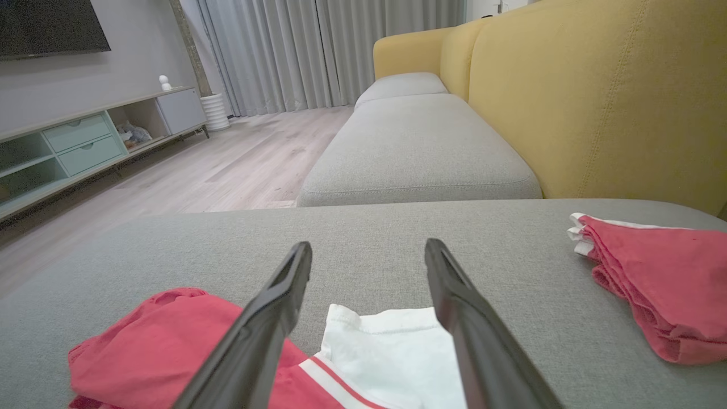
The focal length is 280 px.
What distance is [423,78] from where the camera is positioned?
206.6cm

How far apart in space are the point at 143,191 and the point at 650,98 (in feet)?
7.54

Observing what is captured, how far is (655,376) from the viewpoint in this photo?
194 millimetres

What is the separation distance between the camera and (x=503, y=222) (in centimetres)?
37.7

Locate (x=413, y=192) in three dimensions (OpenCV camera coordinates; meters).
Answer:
(0.107, -0.076, 0.608)

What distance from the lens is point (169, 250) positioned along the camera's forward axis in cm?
41.7

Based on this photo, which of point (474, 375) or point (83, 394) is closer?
point (474, 375)

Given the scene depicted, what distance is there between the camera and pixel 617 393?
0.19 metres

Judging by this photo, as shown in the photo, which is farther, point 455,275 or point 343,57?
point 343,57

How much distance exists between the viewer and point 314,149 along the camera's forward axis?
2106 millimetres

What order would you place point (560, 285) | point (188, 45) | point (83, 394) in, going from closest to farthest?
1. point (83, 394)
2. point (560, 285)
3. point (188, 45)

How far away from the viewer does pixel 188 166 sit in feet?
6.97

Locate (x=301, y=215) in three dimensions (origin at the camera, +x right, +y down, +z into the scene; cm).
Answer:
(-10.5, -2.2, 47.3)

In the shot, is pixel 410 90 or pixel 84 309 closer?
pixel 84 309

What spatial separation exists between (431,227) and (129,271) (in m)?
0.42

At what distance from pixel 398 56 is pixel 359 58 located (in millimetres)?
891

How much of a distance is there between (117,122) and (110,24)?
2.567 feet

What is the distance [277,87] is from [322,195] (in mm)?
3515

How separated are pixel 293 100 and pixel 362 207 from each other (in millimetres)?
3642

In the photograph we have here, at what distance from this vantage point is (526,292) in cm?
26.9

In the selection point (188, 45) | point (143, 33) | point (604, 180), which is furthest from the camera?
point (188, 45)

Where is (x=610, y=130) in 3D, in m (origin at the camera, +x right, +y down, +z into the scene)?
(0.419, -0.166, 0.461)

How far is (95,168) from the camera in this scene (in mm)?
1780
